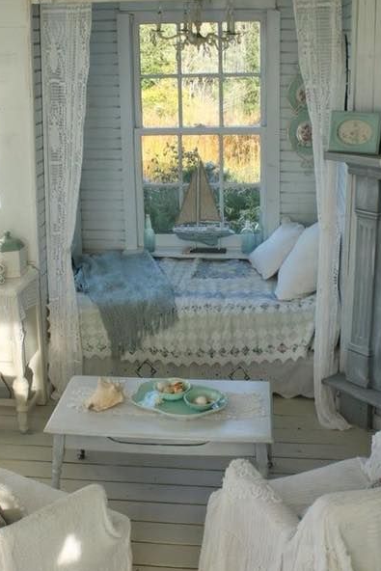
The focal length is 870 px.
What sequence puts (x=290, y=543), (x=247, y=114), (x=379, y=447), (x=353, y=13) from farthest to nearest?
(x=247, y=114)
(x=353, y=13)
(x=379, y=447)
(x=290, y=543)

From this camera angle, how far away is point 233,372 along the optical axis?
5562 millimetres

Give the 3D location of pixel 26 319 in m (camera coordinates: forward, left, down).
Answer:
(5.35, 1.01, 0.21)

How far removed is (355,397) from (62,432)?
1849 millimetres

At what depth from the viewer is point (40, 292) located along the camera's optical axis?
5.43 m

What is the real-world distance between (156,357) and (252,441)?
1.60 meters

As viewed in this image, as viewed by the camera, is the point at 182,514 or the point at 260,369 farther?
the point at 260,369

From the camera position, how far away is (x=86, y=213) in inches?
252

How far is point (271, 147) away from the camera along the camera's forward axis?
239 inches

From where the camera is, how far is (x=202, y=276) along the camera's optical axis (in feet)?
19.7

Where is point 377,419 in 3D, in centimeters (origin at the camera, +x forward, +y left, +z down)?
(515, -110, 79)

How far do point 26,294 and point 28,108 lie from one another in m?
1.10

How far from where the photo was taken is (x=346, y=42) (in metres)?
5.27

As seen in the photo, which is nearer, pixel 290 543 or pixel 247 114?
pixel 290 543

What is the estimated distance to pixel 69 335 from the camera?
545cm

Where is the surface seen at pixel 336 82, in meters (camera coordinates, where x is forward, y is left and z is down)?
(4.87, -0.82, -1.14)

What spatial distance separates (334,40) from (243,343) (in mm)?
1914

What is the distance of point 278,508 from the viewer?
128 inches

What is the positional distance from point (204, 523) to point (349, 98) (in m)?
2.43

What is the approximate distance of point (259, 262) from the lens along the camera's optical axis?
6.00 m

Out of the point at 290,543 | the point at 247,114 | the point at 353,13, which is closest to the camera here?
the point at 290,543

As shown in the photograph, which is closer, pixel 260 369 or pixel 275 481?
pixel 275 481

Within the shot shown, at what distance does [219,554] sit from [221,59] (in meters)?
3.69
